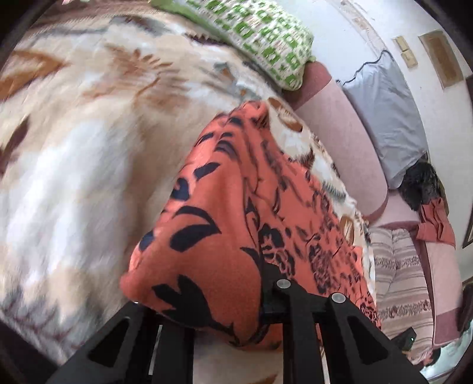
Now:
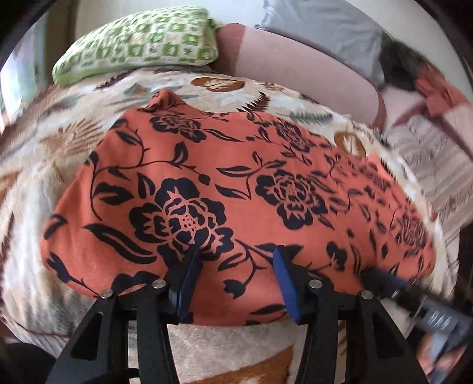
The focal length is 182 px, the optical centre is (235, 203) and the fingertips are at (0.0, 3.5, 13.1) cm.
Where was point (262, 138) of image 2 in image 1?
[313, 207]
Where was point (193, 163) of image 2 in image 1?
[282, 214]
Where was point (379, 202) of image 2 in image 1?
[352, 289]
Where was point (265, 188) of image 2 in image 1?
[311, 257]
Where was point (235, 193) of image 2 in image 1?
[300, 254]
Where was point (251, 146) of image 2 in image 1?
[309, 213]
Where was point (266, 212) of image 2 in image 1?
[310, 276]
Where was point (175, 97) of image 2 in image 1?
[267, 119]
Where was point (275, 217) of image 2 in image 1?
[313, 282]
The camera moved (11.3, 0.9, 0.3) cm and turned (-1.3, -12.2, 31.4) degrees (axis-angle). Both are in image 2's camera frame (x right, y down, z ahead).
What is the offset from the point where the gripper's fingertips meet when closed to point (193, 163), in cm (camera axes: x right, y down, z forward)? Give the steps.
Same point in image 1: (282, 214)
Lens distortion: small
With the camera's turn undone = (282, 214) rotated by (1.3, 12.2, -31.4) degrees = (322, 172)
Parallax in x = 322 - 193 = 129 px
Pixels from centre = 322 - 235 = 87 px
Depth = (focal length * move right - pixels from centre * move ahead) / parallax = (182 * 11.3 - 87 * 0.3) / 129 = (2056.6 - 26.1) / 129 = 2030.5 / 129 = 15.7 cm
Right of the camera: about -3.8 cm
Down from the camera: about -3.6 cm
From the fingertips = (right, down, depth) - fingertips = (-3.8, -3.6, 15.7) - (0.0, 3.5, 13.1) = (-3.8, -7.1, 2.6) cm
Would the fingertips close on that exact spot? no
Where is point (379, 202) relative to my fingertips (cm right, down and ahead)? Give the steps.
Same point in image 1: (352, 289)
Lens distortion: too large to triangulate
Depth: about 20.2 cm
Right of the camera: about 20.8 cm
Down from the camera: about 0.0 cm
From the fingertips = (right, down, depth) - fingertips = (20.8, 0.0, 20.2) - (0.0, 3.5, 13.1) = (20.8, -3.5, 7.1) cm
Would the fingertips close on that exact spot? no
